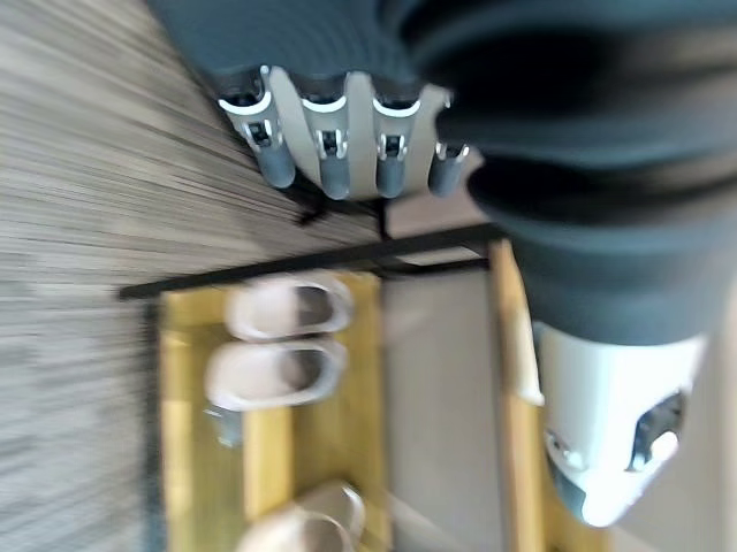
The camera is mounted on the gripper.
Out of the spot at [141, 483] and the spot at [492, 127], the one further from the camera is the spot at [141, 483].
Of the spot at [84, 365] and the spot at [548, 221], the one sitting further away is the spot at [84, 365].
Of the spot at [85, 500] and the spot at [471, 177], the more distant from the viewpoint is the spot at [85, 500].
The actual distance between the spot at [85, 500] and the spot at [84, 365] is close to 22.2 cm.
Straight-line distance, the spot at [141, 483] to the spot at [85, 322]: 31.4 cm.
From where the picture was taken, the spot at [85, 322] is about 58.1 cm away.
